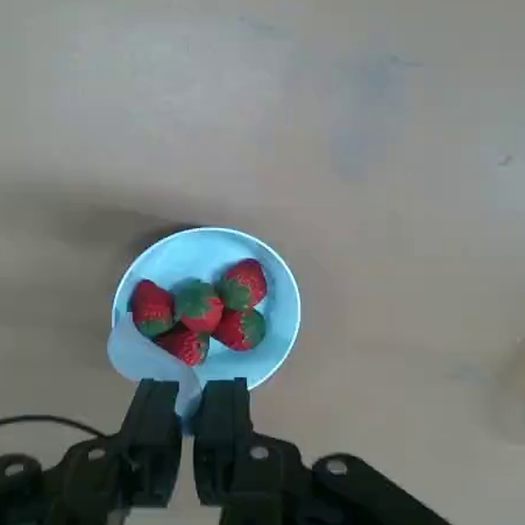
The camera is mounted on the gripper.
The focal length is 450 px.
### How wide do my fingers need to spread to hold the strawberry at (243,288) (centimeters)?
3.1 cm.

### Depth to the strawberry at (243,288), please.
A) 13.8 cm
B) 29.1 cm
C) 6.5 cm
B

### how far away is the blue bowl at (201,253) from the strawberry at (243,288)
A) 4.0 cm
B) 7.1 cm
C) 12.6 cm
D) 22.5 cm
A

